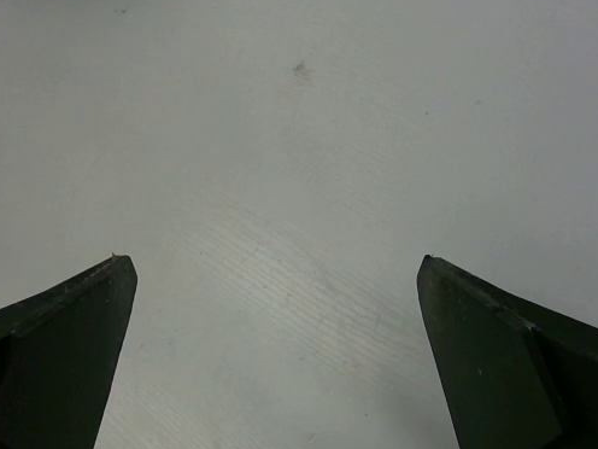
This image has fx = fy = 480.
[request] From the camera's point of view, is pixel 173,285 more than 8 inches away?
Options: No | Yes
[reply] Yes
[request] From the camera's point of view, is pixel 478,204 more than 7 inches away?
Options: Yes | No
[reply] Yes
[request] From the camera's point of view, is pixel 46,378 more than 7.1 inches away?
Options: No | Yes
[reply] No
